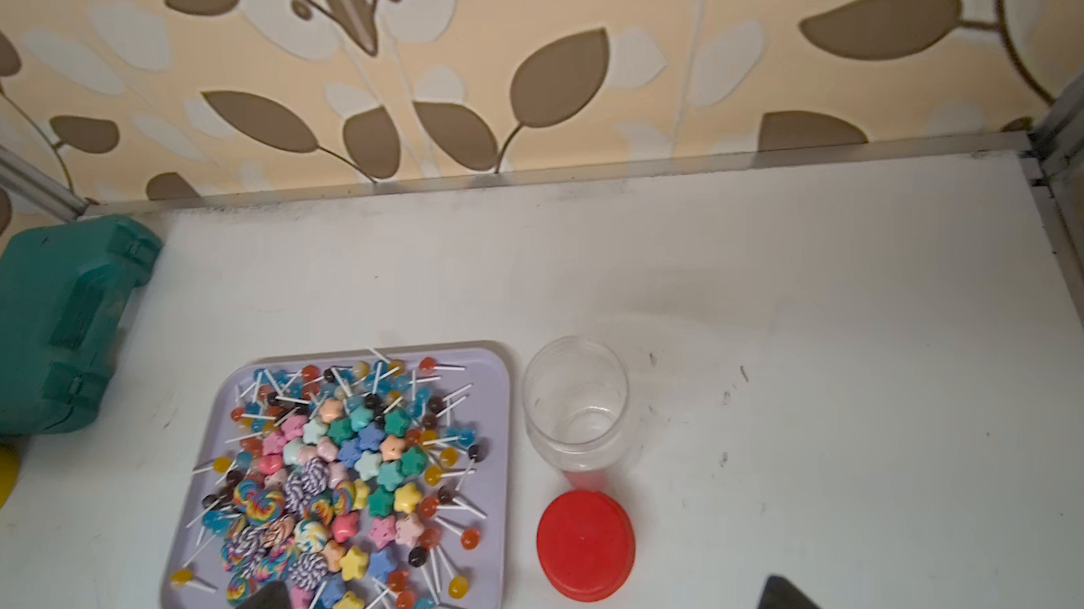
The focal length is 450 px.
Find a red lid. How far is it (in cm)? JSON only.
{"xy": [586, 529], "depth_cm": 31.6}
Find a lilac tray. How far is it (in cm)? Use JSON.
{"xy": [190, 607], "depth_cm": 38.8}
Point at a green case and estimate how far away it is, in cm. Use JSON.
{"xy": [25, 372], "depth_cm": 47.5}
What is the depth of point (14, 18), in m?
0.408
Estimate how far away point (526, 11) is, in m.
0.393
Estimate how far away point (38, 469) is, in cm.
49.4
